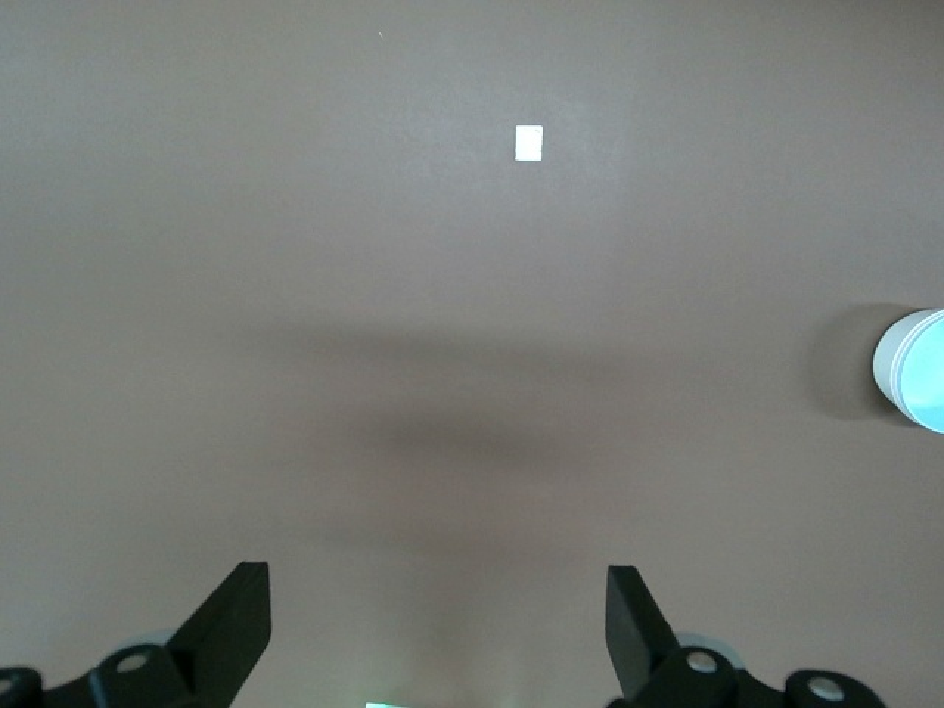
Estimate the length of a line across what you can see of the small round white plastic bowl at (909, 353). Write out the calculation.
True span ~ 9.8 cm
Edge pixels: (908, 316), (908, 416)
Span in the image = 416 - 316 = 100 px
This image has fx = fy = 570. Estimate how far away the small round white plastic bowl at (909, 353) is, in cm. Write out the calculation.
Depth = focal length * true span / span in the image = 570 * 9.8 / 100 = 55.9 cm
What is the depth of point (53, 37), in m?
0.524
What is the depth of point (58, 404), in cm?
60.8
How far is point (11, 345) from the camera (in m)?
0.594
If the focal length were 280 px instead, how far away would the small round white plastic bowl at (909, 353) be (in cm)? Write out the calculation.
Depth = focal length * true span / span in the image = 280 * 9.8 / 100 = 27.4 cm
